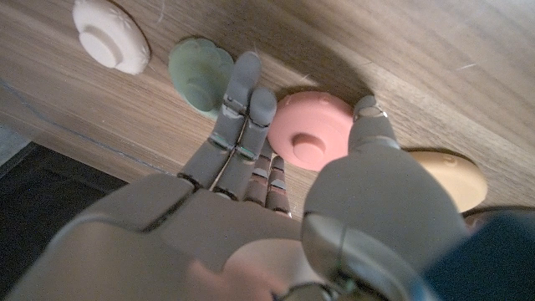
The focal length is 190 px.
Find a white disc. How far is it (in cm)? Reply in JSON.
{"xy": [109, 35], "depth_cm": 13.5}
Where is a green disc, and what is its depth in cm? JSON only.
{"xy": [199, 77], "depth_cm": 13.9}
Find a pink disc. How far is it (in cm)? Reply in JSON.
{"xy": [311, 130], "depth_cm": 13.4}
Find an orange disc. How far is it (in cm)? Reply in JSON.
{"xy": [456, 181], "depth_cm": 14.4}
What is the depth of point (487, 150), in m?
0.14
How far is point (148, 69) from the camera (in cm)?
17.8
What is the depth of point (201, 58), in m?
0.13
